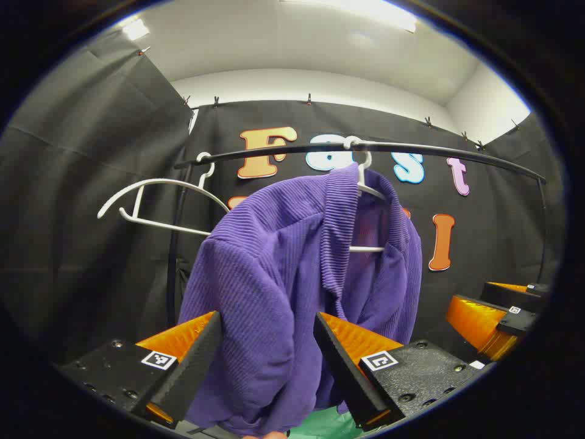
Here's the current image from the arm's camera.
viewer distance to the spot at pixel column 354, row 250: 24.5 centimeters
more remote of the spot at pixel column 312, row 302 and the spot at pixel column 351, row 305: The spot at pixel column 351, row 305
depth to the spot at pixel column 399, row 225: 26.5 centimeters
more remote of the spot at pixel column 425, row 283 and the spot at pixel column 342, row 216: The spot at pixel column 425, row 283
